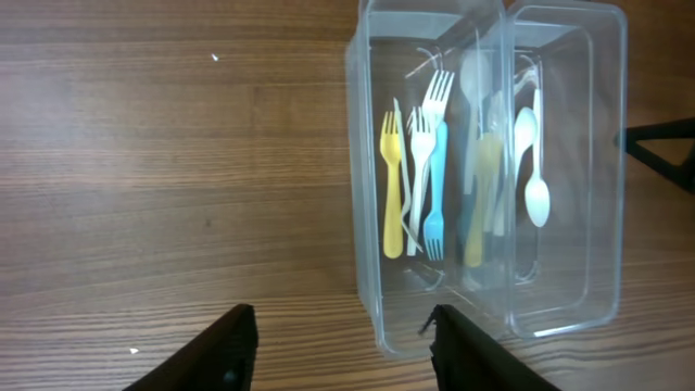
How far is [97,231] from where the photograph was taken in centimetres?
33.3

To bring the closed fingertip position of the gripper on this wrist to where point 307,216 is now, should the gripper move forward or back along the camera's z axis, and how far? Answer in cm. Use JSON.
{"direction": "forward", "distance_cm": 28.5}

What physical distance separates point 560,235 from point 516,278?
0.278 ft

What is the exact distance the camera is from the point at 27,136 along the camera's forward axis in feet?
1.03

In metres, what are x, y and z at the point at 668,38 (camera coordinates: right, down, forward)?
(0.435, -0.214, 0.475)

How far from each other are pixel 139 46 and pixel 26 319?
0.28 m

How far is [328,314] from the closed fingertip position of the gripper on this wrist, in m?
0.32

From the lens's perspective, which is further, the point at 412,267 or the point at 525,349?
the point at 525,349

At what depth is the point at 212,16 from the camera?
34.3 cm

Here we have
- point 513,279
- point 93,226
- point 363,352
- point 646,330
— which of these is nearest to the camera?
point 93,226

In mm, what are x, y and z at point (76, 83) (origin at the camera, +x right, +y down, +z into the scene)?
(-250, -104, 321)

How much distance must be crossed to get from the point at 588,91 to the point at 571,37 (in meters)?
0.10

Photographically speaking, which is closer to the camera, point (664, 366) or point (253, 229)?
point (253, 229)

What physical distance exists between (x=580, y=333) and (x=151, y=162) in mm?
573

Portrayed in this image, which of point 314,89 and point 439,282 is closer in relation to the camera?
point 314,89

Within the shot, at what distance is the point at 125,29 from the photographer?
0.33m

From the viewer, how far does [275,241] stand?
0.37m

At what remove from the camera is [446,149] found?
0.41 m

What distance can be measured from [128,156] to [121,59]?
0.09m

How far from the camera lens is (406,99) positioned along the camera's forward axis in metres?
0.39

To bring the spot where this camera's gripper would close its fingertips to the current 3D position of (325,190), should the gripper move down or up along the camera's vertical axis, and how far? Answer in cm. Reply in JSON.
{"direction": "up", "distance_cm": 4.0}

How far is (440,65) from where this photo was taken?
39.8cm

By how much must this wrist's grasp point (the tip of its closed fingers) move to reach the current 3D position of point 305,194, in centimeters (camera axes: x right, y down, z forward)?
(-4.4, -3.5, 28.2)

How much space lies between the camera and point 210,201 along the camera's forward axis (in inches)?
14.00

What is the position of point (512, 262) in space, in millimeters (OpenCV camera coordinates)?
(206, 83, 442)

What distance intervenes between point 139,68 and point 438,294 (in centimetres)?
39.9

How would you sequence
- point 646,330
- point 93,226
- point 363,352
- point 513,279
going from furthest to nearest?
1. point 646,330
2. point 513,279
3. point 363,352
4. point 93,226
